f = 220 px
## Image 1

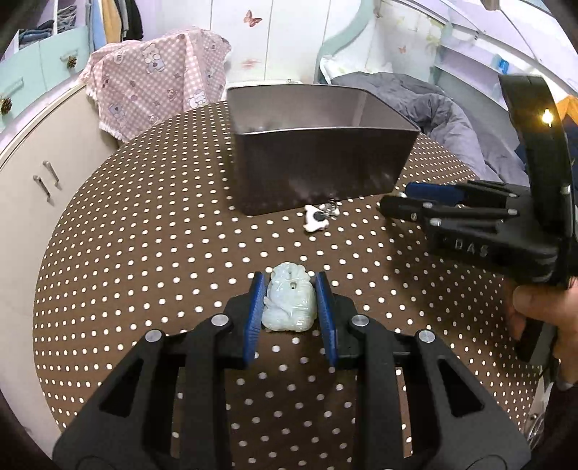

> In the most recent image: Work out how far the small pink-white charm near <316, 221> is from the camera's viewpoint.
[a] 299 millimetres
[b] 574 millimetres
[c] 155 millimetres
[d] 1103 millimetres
[c] 155 millimetres
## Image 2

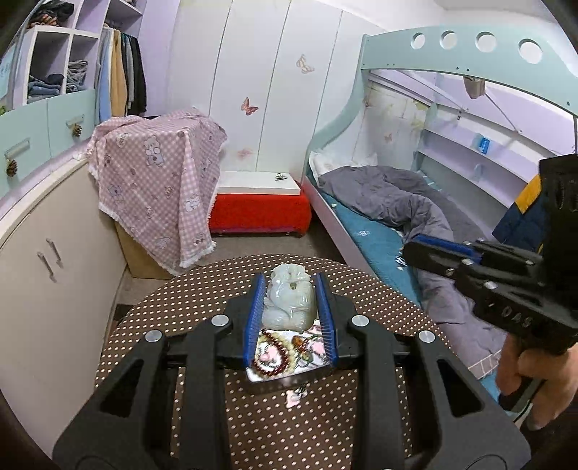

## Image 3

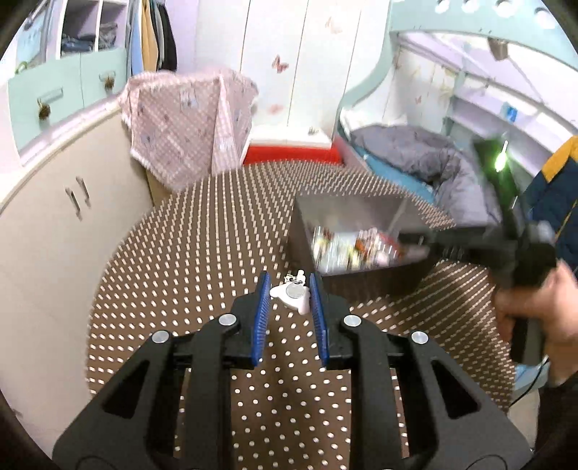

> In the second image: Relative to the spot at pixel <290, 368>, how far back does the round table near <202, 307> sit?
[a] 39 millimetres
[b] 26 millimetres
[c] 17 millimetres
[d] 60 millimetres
[d] 60 millimetres
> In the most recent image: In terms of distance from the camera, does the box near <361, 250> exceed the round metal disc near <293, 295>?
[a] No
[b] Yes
[b] Yes
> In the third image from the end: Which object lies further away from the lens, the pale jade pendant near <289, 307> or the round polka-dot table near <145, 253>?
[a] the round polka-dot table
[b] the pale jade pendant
[a] the round polka-dot table
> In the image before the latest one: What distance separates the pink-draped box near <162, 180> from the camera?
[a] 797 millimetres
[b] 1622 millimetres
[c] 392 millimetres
[a] 797 millimetres
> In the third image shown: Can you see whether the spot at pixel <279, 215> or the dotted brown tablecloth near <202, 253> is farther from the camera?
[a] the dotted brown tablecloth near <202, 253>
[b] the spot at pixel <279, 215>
[b] the spot at pixel <279, 215>
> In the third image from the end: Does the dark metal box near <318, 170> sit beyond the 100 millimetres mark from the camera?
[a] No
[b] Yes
[b] Yes
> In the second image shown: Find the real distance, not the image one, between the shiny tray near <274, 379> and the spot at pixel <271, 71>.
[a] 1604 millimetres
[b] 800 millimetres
[a] 1604 millimetres
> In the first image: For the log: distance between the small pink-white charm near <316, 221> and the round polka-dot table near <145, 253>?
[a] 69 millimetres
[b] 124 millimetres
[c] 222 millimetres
[b] 124 millimetres
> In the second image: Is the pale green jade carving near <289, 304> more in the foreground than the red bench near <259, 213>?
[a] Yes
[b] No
[a] Yes
